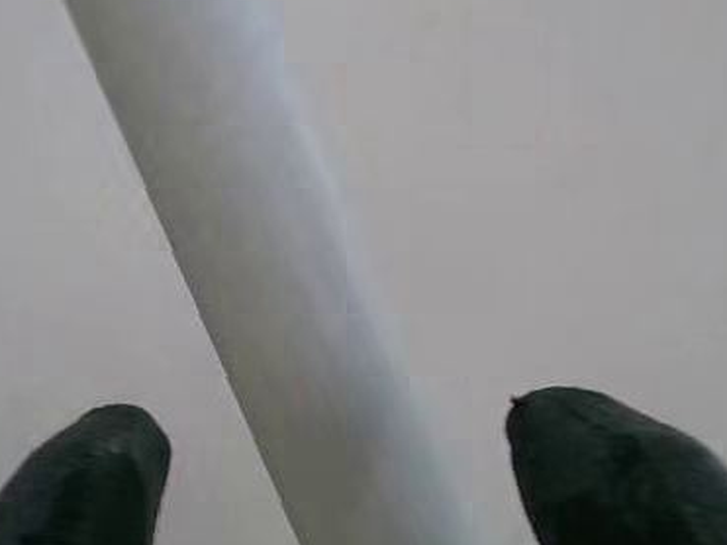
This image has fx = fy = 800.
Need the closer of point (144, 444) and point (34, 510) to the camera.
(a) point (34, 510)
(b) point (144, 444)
a
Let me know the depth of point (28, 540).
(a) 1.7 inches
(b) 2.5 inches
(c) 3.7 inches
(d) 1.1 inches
b
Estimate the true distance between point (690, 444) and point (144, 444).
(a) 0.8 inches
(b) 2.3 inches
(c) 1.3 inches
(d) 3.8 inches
b
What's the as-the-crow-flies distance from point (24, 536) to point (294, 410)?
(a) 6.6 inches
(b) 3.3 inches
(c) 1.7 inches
c
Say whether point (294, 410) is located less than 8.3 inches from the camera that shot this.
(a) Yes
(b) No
a
